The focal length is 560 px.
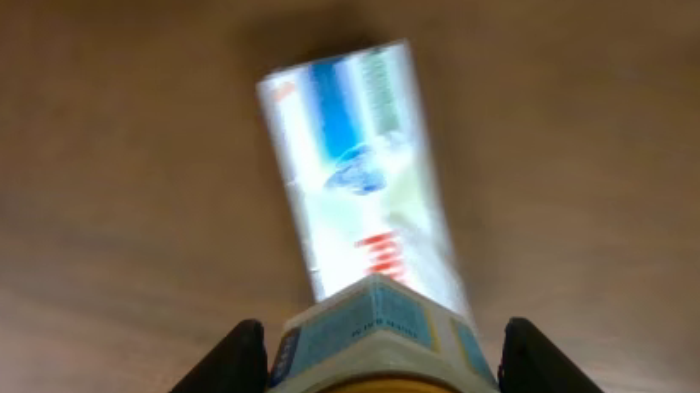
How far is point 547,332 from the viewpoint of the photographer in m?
0.242

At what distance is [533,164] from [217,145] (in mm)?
134

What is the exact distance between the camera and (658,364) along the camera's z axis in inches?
9.69

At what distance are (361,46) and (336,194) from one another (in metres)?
0.067

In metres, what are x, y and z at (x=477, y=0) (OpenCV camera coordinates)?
(0.055, -0.084, 0.227)

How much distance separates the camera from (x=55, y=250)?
23.0 cm

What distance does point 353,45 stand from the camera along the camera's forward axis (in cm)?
22.7

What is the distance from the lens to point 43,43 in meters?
0.222

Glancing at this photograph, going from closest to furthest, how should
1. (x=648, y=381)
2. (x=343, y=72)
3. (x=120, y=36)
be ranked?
(x=343, y=72) < (x=120, y=36) < (x=648, y=381)

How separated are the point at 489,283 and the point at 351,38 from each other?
4.73 inches

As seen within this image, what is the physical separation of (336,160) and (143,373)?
120 millimetres

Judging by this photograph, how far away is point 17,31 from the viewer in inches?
8.72

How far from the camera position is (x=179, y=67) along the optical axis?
0.225 meters

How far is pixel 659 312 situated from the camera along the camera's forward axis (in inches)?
9.60

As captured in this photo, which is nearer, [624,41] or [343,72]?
[343,72]

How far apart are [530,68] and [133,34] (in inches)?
6.49

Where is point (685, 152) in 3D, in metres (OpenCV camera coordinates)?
(0.152, -0.020, 0.237)

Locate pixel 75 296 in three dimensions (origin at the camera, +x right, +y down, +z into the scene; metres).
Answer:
(-0.109, 0.040, 0.232)

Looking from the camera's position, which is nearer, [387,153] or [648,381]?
[387,153]

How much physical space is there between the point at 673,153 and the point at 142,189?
0.752 ft

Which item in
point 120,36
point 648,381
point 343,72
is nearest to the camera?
point 343,72

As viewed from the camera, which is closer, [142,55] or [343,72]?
[343,72]

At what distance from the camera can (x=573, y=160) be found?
0.773ft
